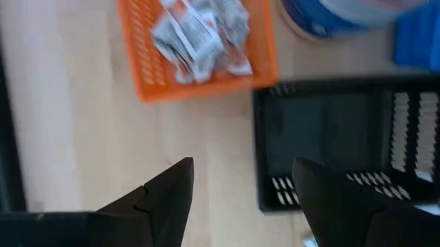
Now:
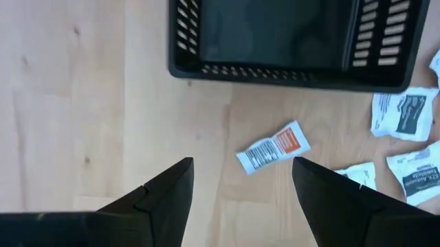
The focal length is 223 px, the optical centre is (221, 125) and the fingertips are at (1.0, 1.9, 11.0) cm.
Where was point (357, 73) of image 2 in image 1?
[397, 178]
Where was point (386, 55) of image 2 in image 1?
[422, 170]
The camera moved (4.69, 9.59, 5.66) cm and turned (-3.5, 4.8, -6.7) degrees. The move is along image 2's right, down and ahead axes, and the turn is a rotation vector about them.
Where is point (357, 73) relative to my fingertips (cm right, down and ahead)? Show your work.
Match in image 1: (397, 178)
Lens distortion: small
Without the rotation = (397, 178) rotated by (3.5, -4.8, 6.7) degrees = (360, 179)
Parallax in y = 179 - 73 = 106 px
Pixels from centre = 179 - 125 = 54 px
Depth = (focal length · move down - pixels from centre · move ahead) / parallax = (223 · 9.59 - 54 · 5.66) / 106 = (2138.57 - 305.64) / 106 = 1832.93 / 106 = 17.3 cm
Right of the camera ≈ 10.7 cm
Down from the camera ≈ -4.1 cm
From the fingertips = (right, down, depth) - fingertips = (10.7, -4.1, 17.3) - (1.0, 1.9, 11.0) = (9.7, -6.0, 6.3) cm
Would closing now pinch that exact spot? no
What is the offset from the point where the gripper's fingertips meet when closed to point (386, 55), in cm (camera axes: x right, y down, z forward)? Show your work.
Match in image 1: (422, 170)
Lens distortion: small
Without the rotation = (422, 170) rotated by (3.5, -4.8, 6.7) degrees = (383, 174)
Parallax in y = 174 - 55 = 119 px
Pixels from centre = 174 - 125 = 49 px
Depth = (focal length · move down - pixels from centre · move ahead) / parallax = (223 · 9.59 - 49 · 5.66) / 119 = (2138.57 - 277.34) / 119 = 1861.23 / 119 = 15.6 cm
Right of the camera ≈ 11.7 cm
Down from the camera ≈ -5.0 cm
From the fingertips = (right, down, depth) - fingertips = (11.7, -5.0, 15.6) - (1.0, 1.9, 11.0) = (10.7, -6.9, 4.6) cm
Would closing now pinch that exact spot? no
